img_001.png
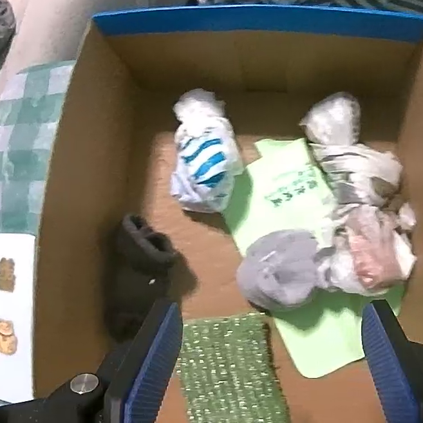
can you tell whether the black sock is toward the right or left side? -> Left.
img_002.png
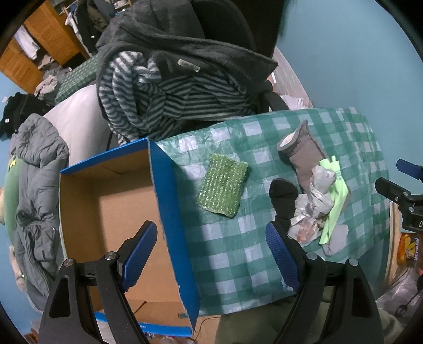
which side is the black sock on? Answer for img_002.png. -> Right.
